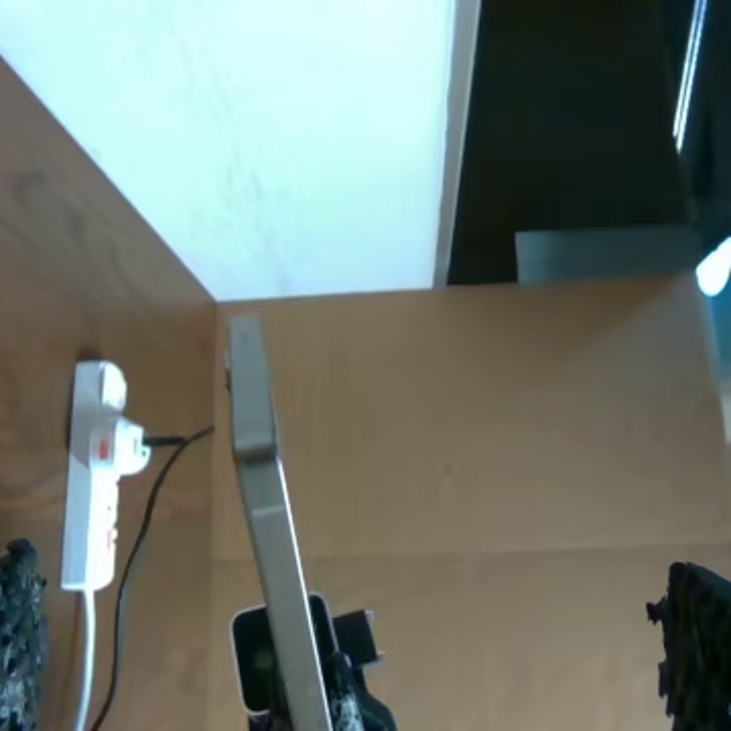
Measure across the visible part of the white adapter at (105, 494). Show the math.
Actual span ≈ 20.6 cm
Opposite edges: (100, 588), (114, 365)
Span in the image = √((114 − 100)² + (588 − 365)²) = 223 px
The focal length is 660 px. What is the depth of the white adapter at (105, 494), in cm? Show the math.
Depth = focal length × actual span ÷ span in the image = 660 × 20.6 ÷ 223 = 61.0 cm
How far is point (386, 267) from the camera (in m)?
0.971
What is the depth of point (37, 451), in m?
0.558
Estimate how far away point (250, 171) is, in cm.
71.5
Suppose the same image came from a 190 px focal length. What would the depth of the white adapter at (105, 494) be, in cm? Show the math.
Depth = focal length × actual span ÷ span in the image = 190 × 20.6 ÷ 223 = 17.6 cm
